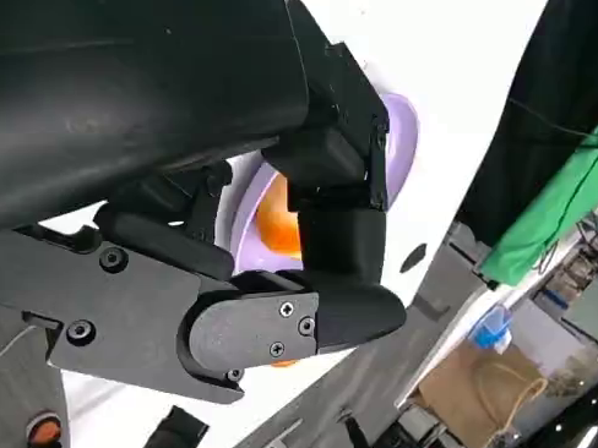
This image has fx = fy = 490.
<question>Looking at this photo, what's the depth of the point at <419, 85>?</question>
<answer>around 41.6cm</answer>
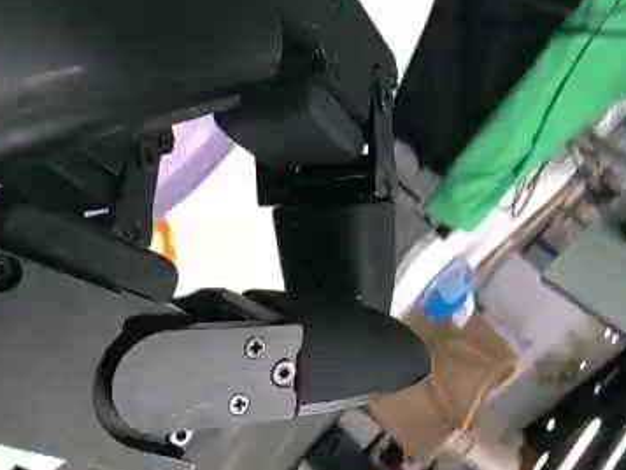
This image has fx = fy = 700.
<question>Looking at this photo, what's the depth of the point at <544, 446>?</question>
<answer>around 562.6cm</answer>
